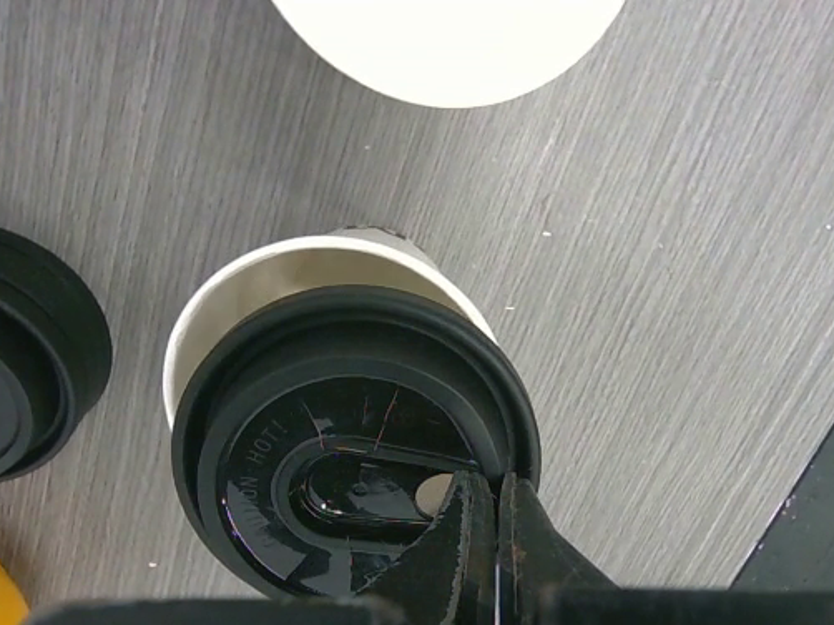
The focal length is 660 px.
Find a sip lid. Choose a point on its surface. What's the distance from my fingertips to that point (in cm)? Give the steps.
Where the fingertips would meet: pixel (493, 482), depth ≈ 14.9 cm
Sip lid: pixel (44, 344), depth ≈ 22.2 cm
Forward = object depth - fingertip depth = 22.2 - 14.9 = 7.3 cm
Right of the fingertips ≈ -15.6 cm
Down from the fingertips ≈ -3.8 cm
Total distance = sqrt(forward^2 + right^2 + down^2) = sqrt(7.3^2 + (-15.6)^2 + (-3.8)^2) = 17.6 cm
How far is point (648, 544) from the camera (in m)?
0.339
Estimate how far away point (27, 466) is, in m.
0.242
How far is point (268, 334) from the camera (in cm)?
14.2
